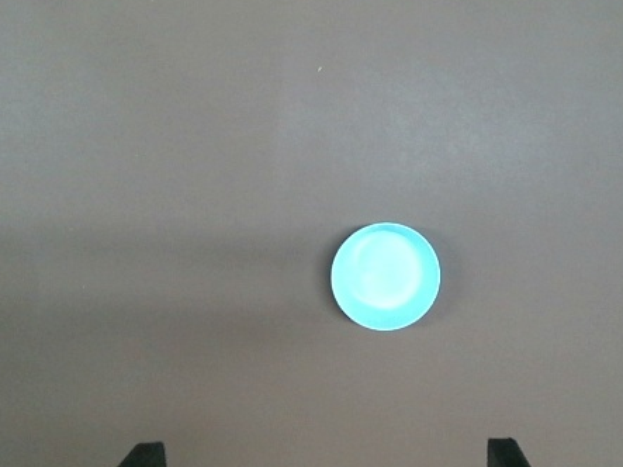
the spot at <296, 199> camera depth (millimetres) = 637
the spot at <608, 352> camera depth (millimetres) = 623
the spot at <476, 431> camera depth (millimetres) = 645
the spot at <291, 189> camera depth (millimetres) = 636
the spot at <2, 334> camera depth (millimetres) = 674
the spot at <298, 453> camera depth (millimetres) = 665
